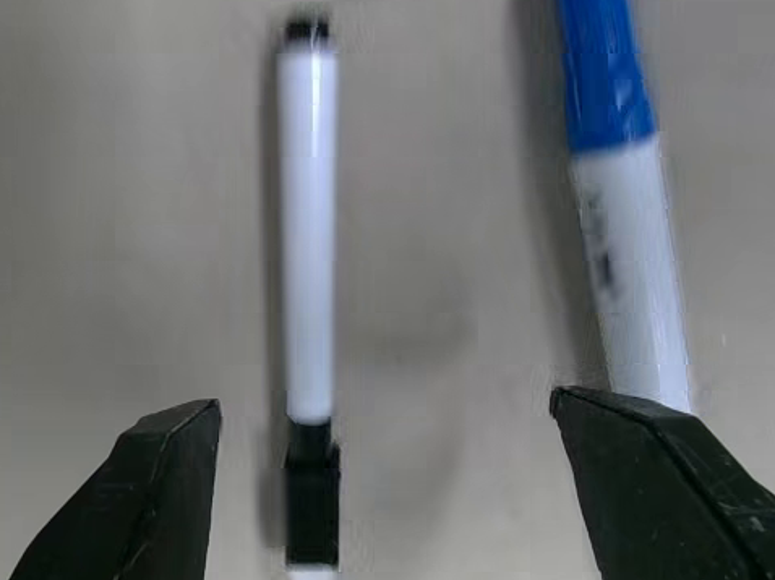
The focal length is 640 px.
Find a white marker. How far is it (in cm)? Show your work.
Location: (612, 132)
Opposite edges: (576, 188), (663, 174)
Apparent span = √((663 − 576)² + (188 − 174)²) = 88 px
Actual span ≈ 1.4 cm
Depth = focal length × actual span / apparent span = 640 × 1.4 / 88 = 10.2 cm
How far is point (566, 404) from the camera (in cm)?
11.2
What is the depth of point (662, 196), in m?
0.112
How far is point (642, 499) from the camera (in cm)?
7.7
